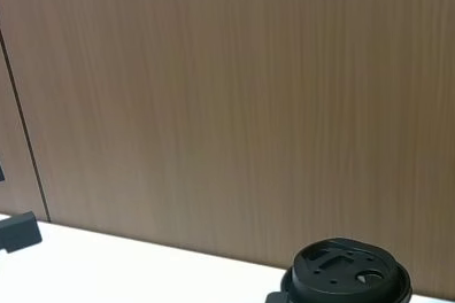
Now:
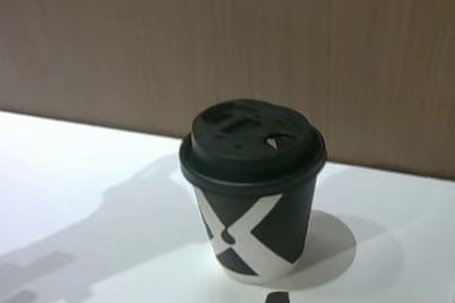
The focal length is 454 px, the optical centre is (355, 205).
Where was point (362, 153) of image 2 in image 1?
[443, 286]
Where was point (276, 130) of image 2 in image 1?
[366, 267]
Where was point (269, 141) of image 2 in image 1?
[360, 278]
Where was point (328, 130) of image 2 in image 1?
[410, 263]
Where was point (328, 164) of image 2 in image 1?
[410, 296]
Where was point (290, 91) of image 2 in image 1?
[376, 228]
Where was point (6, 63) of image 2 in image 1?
[144, 202]
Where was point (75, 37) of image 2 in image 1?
[200, 182]
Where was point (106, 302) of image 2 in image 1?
out of view
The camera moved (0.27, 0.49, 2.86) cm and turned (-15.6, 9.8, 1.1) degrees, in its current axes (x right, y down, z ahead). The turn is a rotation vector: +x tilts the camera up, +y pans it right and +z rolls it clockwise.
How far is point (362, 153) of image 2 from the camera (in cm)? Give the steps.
In image 1: (443, 286)
Lens distortion: small
Without the rotation = (443, 286) rotated by (15.6, -9.8, -1.1) degrees = (364, 160)
Disparity in y = 160 - 153 = 7 px, too small to triangulate
Estimated depth ≈ 44.6 cm
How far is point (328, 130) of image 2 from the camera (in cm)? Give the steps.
In image 1: (410, 263)
Lens distortion: small
Without the rotation = (410, 263) rotated by (15.6, -9.8, -1.1) degrees = (332, 138)
Disparity in y = 138 - 130 = 8 px, too small to triangulate
Estimated depth ≈ 43.8 cm
